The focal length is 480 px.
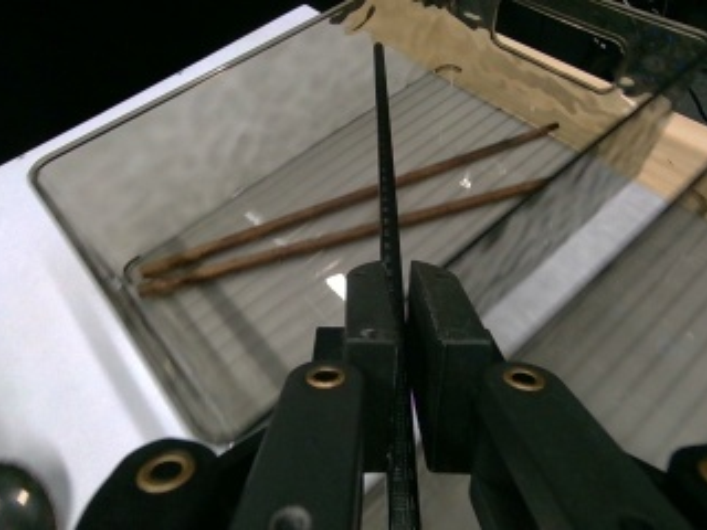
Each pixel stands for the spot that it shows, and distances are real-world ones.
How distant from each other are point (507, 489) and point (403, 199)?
213 mm

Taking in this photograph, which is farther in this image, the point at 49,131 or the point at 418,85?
the point at 49,131

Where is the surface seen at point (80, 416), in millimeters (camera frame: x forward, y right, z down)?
(214, -124, 69)

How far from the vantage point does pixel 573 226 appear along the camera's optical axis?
23.3 cm

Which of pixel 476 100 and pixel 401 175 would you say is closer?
pixel 401 175

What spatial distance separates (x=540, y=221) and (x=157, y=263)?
0.185m

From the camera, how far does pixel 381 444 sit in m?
0.077

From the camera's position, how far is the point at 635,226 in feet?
0.803

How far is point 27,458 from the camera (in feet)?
0.674

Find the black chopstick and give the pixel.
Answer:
[383, 186]

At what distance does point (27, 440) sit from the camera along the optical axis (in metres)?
0.210

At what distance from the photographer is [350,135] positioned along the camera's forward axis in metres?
0.301

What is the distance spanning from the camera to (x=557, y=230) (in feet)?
0.716

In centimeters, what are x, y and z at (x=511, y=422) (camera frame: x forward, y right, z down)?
(6.1, 2.0, 2.0)

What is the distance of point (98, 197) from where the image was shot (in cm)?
22.5

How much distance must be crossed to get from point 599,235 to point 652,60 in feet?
0.282

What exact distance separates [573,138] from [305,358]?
0.651ft

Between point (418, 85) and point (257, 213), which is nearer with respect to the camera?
point (257, 213)
